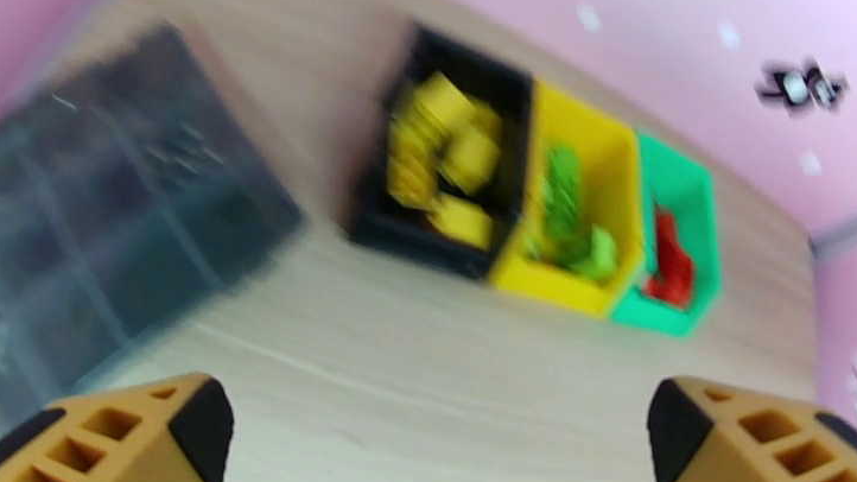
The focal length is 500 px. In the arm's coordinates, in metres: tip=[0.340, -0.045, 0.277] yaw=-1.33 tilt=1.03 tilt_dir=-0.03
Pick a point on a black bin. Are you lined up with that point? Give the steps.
Black bin: pixel (391, 228)
Spot straight below the gripper: (279, 402)
Error right in the picture: about 0.064 m
Error up in the picture: about 0.130 m
Picture right, in the arm's axes = (cos(yaw), sin(yaw)) = (cos(-1.33), sin(-1.33)) = (0.238, -0.971)
Picture up, in the arm's axes = (-sin(yaw), cos(yaw)) = (0.971, 0.238)
Move = error right * picture right + error up * picture up = 0.064 * (0.238, -0.971) + 0.130 * (0.971, 0.238) = (0.141, -0.031) m
Target = tip + move = (0.340, -0.045) + (0.141, -0.031) = (0.481, -0.076) m
Distance to move = sqrt(0.141^2 + (-0.031)^2) = 0.144 m
Lined up (within 0.02 m)? 0.144 >= 0.02, so no
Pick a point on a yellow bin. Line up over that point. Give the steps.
Yellow bin: pixel (602, 140)
Spot straight below the gripper: (279, 402)
Error right in the picture: about 0.274 m
Error up in the picture: about 0.250 m
Picture right, in the arm's axes = (cos(yaw), sin(yaw)) = (cos(-1.33), sin(-1.33)) = (0.238, -0.971)
Picture up, in the arm's axes = (-sin(yaw), cos(yaw)) = (0.971, 0.238)
Move = error right * picture right + error up * picture up = 0.274 * (0.238, -0.971) + 0.250 * (0.971, 0.238) = (0.308, -0.207) m
Target = tip + move = (0.340, -0.045) + (0.308, -0.207) = (0.648, -0.252) m
Distance to move = sqrt(0.308^2 + (-0.207)^2) = 0.371 m
Already lined up (within 0.02 m)? 0.371 >= 0.02, so no
